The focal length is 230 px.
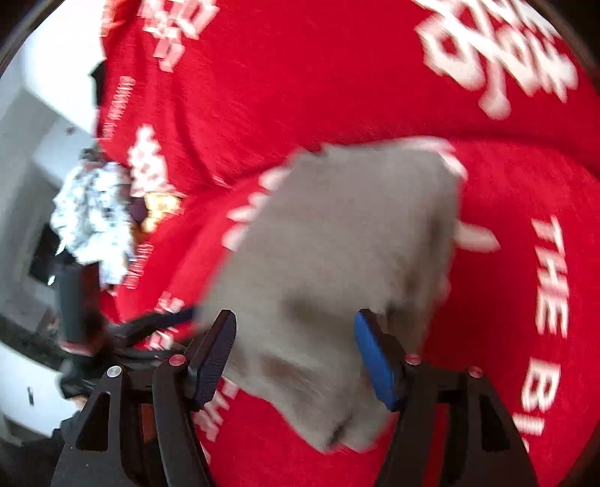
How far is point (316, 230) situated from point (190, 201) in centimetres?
57.2

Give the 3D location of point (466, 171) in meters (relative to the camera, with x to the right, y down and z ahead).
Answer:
(0.182, -0.089, 0.183)

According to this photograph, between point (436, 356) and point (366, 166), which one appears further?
point (366, 166)

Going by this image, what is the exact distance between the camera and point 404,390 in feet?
0.202

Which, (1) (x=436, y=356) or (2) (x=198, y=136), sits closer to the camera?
(1) (x=436, y=356)

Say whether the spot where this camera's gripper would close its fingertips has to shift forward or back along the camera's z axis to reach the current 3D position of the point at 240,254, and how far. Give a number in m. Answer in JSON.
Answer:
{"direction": "forward", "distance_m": 0.088}

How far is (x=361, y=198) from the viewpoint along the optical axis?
19.0cm

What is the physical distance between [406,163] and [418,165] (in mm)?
12

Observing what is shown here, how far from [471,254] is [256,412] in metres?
0.232

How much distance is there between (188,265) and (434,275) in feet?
1.376

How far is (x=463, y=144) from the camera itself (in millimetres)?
199

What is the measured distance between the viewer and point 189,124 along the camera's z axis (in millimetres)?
375

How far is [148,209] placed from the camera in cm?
72.6

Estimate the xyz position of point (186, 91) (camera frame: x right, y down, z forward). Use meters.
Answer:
(-0.194, -0.295, 0.306)

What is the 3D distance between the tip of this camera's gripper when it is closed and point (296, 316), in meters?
0.026

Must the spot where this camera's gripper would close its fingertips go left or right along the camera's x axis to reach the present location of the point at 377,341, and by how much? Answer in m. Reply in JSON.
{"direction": "right", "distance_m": 0.033}

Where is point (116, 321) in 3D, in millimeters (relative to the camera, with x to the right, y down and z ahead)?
(-808, 302, 794)

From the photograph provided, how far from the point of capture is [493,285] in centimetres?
12.4

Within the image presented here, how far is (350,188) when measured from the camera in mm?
204

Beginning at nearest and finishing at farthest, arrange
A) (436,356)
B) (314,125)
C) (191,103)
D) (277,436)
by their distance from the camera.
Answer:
(436,356) → (277,436) → (314,125) → (191,103)

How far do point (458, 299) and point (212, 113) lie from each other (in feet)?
1.357

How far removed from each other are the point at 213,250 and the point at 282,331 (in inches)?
10.39

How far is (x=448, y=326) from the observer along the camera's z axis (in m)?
0.132

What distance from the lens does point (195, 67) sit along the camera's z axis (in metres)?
0.253

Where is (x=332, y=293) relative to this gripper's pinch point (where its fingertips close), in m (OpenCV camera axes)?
(0.024, -0.011, 0.024)

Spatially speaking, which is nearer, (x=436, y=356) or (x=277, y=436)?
(x=436, y=356)

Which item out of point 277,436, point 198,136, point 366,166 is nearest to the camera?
point 277,436
